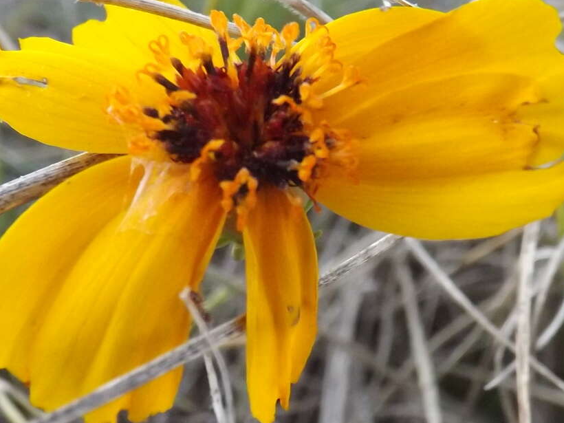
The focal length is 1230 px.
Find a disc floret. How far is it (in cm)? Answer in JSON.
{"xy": [241, 106], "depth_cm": 7.9}
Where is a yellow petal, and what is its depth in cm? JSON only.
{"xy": [127, 295], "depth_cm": 7.7}
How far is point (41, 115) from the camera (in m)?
0.08
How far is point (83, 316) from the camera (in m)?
0.08
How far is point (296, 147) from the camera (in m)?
0.08
